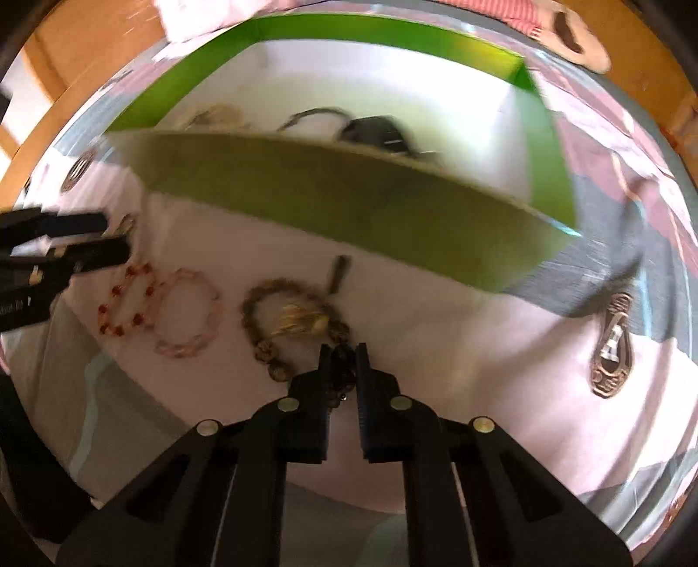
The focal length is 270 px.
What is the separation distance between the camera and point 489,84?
0.170m

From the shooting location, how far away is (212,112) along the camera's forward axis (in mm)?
158

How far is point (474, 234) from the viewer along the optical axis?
97mm

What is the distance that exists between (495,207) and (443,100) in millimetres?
192

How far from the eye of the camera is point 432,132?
0.586 ft

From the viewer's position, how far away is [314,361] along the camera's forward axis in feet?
0.418

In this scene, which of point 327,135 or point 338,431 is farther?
point 327,135

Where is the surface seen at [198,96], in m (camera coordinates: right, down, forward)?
(-0.133, -0.171, 0.173)

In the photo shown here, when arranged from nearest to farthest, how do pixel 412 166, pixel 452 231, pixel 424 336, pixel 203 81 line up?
pixel 412 166 → pixel 452 231 → pixel 424 336 → pixel 203 81

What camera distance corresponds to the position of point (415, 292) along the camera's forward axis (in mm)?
138

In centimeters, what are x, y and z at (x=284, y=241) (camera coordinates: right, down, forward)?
(-3.4, -2.4, 14.9)

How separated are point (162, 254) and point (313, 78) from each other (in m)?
0.217

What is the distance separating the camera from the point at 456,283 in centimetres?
13.9

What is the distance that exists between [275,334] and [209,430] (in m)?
0.072

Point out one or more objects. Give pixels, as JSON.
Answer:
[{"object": "brown bead bracelet", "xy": [251, 320]}, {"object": "metal pendant", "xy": [610, 349]}]

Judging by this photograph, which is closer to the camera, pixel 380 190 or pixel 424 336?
pixel 380 190

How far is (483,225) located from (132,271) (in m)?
0.210

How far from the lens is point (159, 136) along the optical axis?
0.097m
